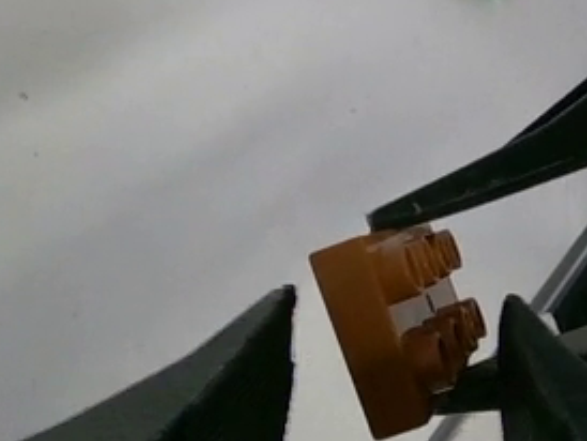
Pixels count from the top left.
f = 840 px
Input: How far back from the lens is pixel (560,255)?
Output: 614 mm
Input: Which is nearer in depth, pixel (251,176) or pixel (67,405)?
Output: pixel (67,405)
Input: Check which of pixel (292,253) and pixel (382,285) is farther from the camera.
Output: pixel (292,253)
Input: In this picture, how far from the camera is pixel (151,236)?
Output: 377 mm
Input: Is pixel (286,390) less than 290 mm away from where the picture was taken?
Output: yes
